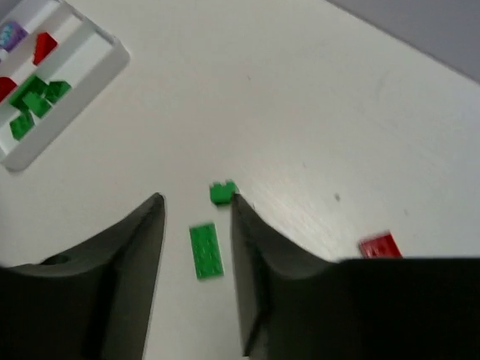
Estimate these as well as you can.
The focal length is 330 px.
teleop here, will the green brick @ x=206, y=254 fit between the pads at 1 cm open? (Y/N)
N
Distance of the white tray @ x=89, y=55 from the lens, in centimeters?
Estimated at 57.0 cm.
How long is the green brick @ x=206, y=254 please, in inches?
Looks like 2.5 in.
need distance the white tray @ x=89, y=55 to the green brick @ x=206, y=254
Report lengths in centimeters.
Approximately 40.2 cm.
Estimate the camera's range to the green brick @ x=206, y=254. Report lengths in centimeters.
I'd estimate 39.8 cm.
